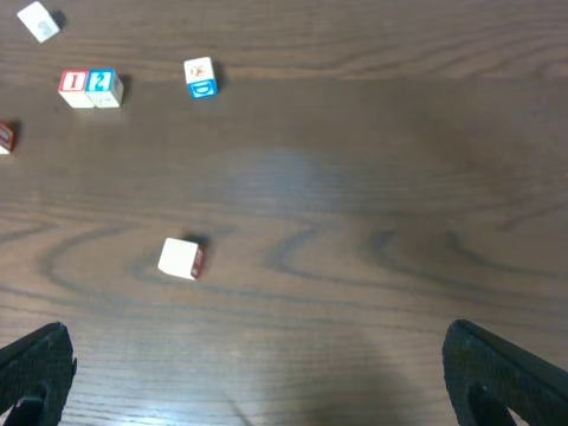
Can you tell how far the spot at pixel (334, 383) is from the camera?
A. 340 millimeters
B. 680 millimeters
A.
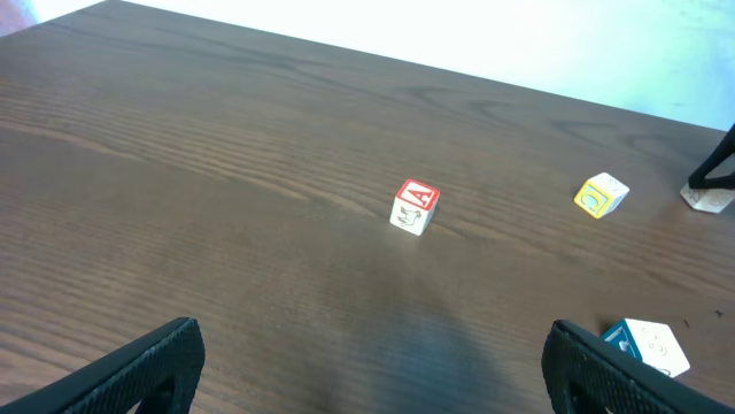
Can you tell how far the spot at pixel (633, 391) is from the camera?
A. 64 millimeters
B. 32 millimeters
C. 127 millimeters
A.
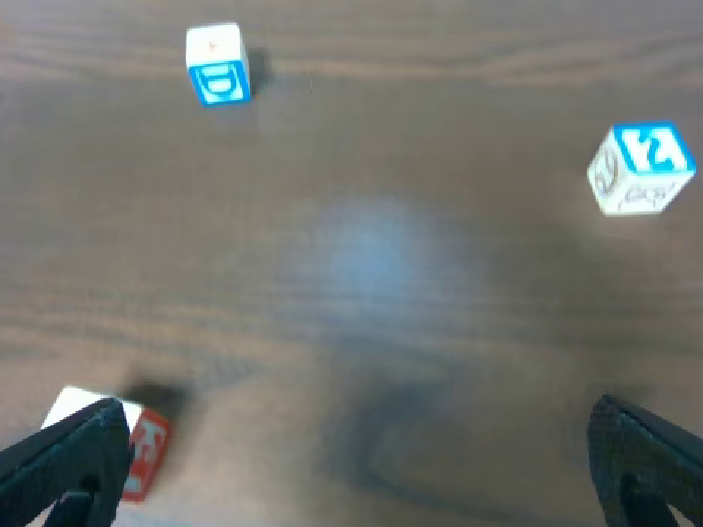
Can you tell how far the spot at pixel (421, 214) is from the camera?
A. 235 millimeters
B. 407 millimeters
A.
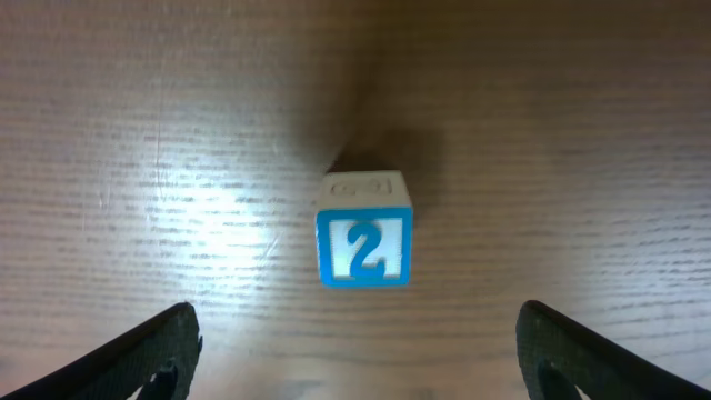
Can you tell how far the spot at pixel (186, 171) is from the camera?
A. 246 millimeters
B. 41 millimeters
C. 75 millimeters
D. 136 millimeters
D.
